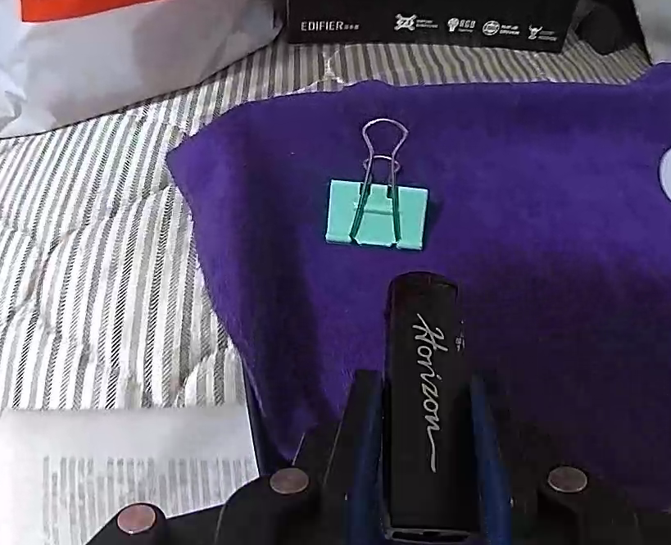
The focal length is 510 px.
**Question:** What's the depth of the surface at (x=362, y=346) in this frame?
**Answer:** Around 189 mm

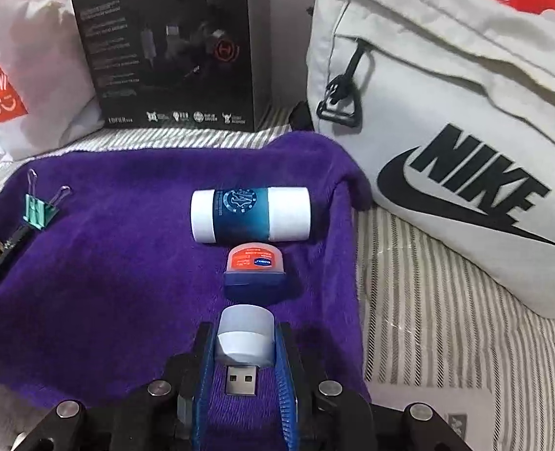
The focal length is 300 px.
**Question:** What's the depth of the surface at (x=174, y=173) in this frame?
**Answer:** Around 238 mm

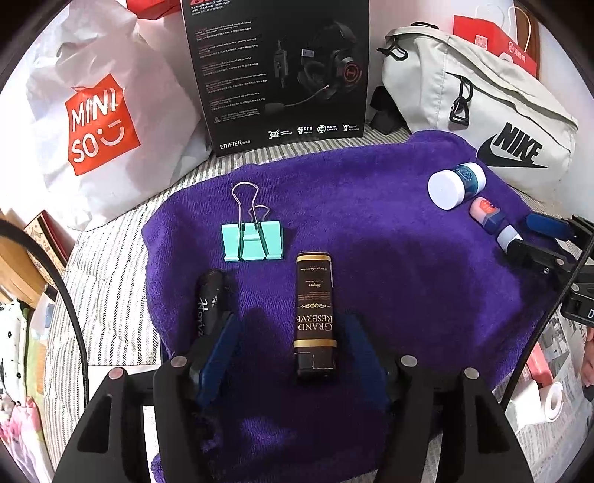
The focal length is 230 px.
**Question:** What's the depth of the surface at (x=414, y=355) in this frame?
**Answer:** Around 110 mm

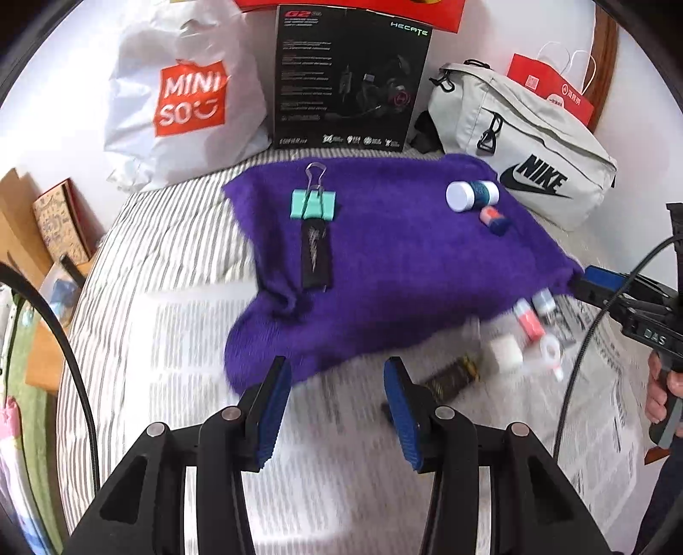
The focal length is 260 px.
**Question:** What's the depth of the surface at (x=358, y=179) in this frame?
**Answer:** Around 283 mm

